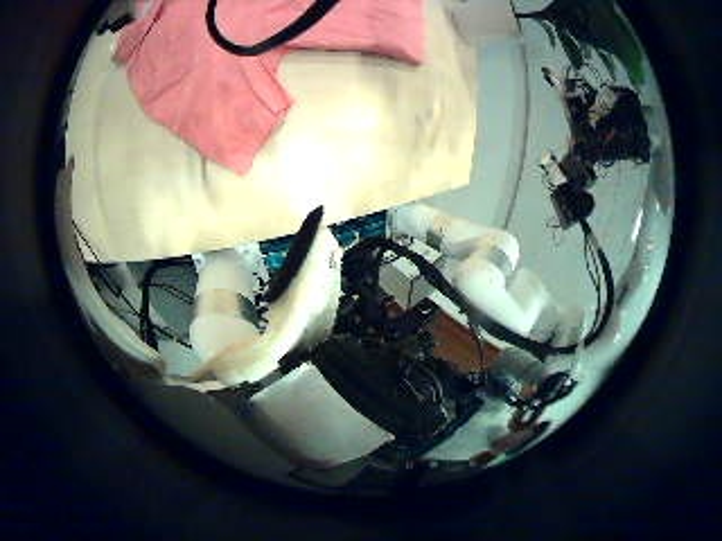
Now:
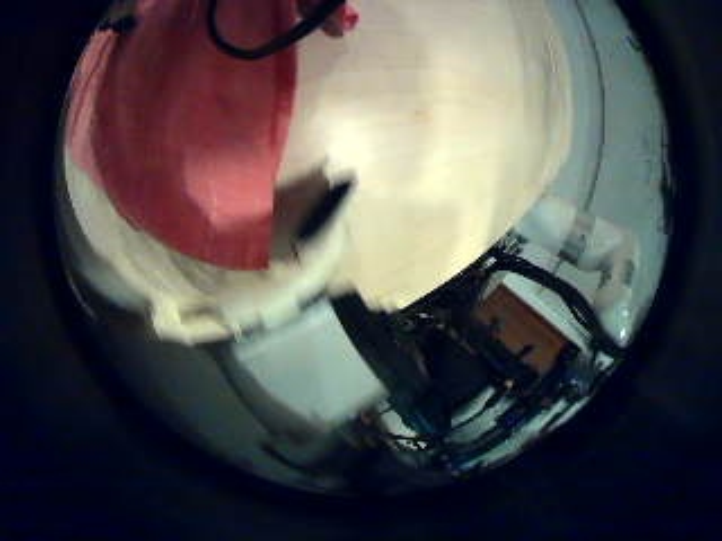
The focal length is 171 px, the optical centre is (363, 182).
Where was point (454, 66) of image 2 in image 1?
[319, 121]
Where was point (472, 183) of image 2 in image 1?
[327, 167]
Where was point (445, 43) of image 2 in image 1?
[317, 113]
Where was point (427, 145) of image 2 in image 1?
[303, 147]
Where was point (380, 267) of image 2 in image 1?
[281, 190]
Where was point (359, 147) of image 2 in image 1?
[280, 143]
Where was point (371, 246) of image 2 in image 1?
[279, 178]
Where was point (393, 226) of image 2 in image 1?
[288, 173]
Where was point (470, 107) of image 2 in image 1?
[325, 136]
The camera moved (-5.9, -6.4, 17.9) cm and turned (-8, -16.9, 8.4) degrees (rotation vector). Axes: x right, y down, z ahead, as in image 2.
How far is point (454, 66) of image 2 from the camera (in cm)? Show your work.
In image 1: (319, 121)
Lens distortion: too large to triangulate
Estimated depth ≈ 7.3 cm
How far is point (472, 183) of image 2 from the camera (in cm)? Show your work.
In image 1: (327, 167)
Lens distortion: too large to triangulate
Estimated depth ≈ 10.6 cm
